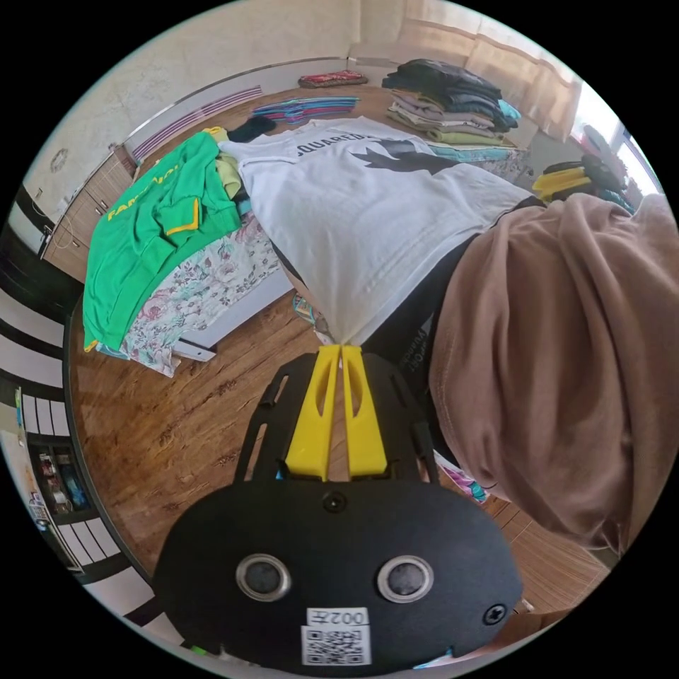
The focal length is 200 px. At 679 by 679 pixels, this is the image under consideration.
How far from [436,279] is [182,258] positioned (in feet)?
2.187

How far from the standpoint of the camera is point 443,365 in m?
0.188

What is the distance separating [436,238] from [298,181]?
43.4cm

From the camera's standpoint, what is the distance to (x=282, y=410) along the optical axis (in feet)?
0.259

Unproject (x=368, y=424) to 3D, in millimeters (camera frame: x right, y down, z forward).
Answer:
(10, 31, 74)

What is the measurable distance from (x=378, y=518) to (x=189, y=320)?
2.970ft

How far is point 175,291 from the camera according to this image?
52.6cm

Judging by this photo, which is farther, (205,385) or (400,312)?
(205,385)

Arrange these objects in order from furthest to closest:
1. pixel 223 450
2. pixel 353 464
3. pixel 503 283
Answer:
pixel 223 450 > pixel 503 283 > pixel 353 464

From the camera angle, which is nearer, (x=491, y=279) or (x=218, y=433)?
(x=491, y=279)

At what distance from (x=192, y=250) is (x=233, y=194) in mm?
200

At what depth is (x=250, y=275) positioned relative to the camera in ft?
2.388

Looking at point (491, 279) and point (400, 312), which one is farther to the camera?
point (400, 312)

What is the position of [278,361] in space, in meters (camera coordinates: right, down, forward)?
(-0.369, 0.088, 1.096)

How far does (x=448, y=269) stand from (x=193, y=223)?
0.590 meters

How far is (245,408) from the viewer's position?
103.8 centimetres

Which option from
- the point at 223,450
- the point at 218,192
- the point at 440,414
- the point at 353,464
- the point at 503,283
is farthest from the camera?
the point at 223,450

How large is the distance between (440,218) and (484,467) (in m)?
0.340

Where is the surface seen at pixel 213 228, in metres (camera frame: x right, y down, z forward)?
(-0.366, -0.330, 0.437)

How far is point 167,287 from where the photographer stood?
0.491m

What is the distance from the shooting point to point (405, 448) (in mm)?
65

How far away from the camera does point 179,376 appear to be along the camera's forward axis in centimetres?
109.6

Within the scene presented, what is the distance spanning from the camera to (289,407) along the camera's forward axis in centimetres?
8.1
